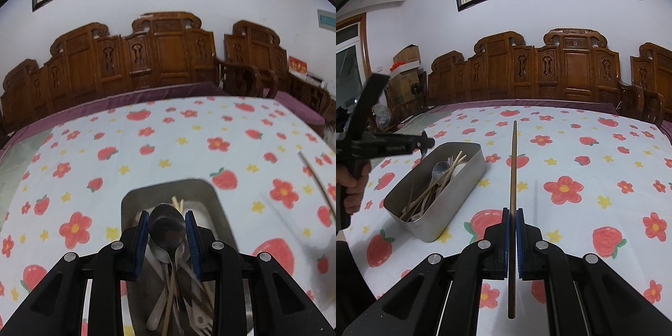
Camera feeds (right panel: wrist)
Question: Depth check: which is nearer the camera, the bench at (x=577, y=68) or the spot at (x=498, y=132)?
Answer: spot at (x=498, y=132)

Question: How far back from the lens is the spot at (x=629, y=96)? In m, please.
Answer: 0.61

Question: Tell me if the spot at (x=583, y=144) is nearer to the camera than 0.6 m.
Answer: yes

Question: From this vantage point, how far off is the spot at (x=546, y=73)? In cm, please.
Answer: 110

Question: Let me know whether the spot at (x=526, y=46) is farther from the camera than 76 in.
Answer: no

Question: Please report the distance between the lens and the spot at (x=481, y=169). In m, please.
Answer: 0.31

